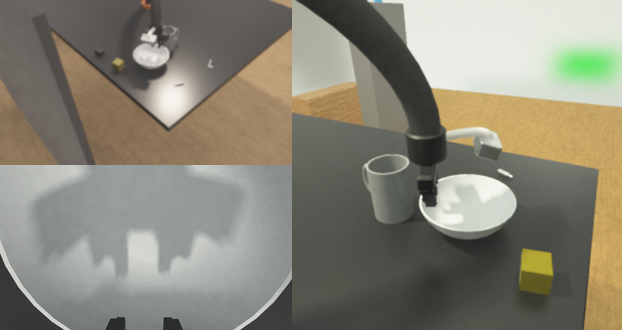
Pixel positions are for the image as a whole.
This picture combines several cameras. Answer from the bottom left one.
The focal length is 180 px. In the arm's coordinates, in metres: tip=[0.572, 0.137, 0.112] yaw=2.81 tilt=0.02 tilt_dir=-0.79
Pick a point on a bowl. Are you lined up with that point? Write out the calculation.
Bowl: at (148, 242)
Where the gripper would land: (145, 301)
Error right in the image ≈ 0.002 m
Error up in the image ≈ 0.044 m
Image right, in the arm's axes = (cos(yaw), sin(yaw)) = (cos(2.81), sin(2.81)) = (-0.946, 0.326)
Image up, in the arm's axes = (-sin(yaw), cos(yaw)) = (-0.326, -0.946)
Move = error right × image right + error up × image up = 0.002 × (-0.946, 0.326) + 0.044 × (-0.326, -0.946) = (-0.016, -0.041) m
Goal = tip + move = (0.572, 0.137) + (-0.016, -0.041) = (0.556, 0.096) m
Length of the move = √((-0.016)² + (-0.041)²) = 0.044 m
Lined up (within 0.02 m)? 0.044 ≥ 0.02, so no
